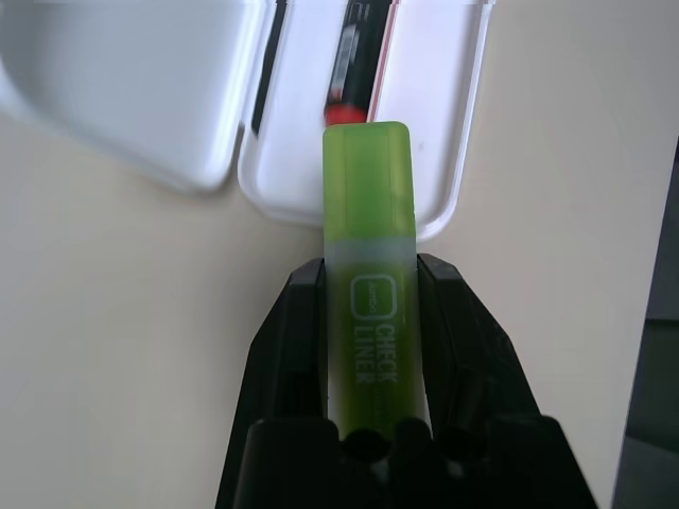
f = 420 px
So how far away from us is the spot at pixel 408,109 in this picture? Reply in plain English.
Maybe 16.9cm.
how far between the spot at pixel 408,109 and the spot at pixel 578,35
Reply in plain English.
About 7.5cm, straight-line.
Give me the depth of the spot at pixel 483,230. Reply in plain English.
Maybe 16.3cm.
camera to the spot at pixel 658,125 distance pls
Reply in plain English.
16.0cm from the camera.
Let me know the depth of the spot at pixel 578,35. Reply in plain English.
16.9cm from the camera.
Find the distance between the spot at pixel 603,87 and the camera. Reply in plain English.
Roughly 16.5cm.
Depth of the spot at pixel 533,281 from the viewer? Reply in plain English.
Depth: 15.8cm.
